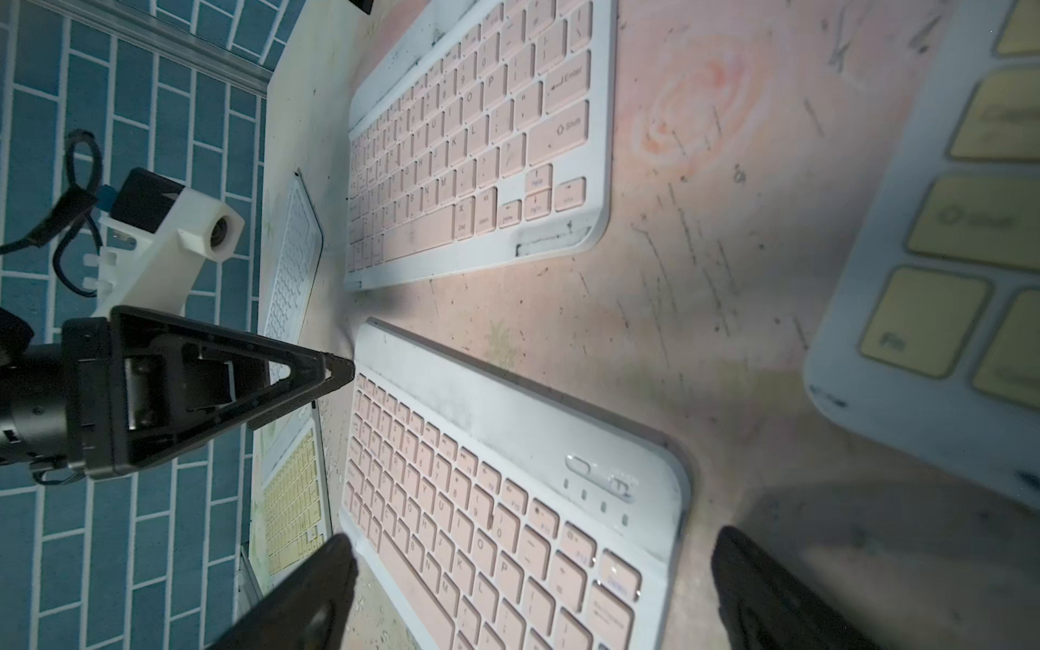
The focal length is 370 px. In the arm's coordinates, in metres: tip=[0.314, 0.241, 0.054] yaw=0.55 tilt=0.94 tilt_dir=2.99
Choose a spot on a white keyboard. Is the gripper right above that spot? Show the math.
White keyboard: pixel (482, 145)
Where the gripper would land: (614, 505)
Gap right in the picture ≈ -0.067 m
Gap up in the picture ≈ 0.144 m
Picture right, in the arm's axes = (cos(yaw), sin(yaw)) = (cos(0.55), sin(0.55)) = (0.853, 0.523)
Picture up, in the arm's axes = (-sin(yaw), cos(yaw)) = (-0.523, 0.853)
Move = gap right × picture right + gap up × picture up = -0.067 × (0.853, 0.523) + 0.144 × (-0.523, 0.853) = (-0.132, 0.088) m
Goal = tip + move = (0.314, 0.241) + (-0.132, 0.088) = (0.182, 0.329) m
Length of the move = √((-0.132)² + 0.088²) = 0.159 m
Lined up (within 0.02 m)? 0.159 ≥ 0.02, so no
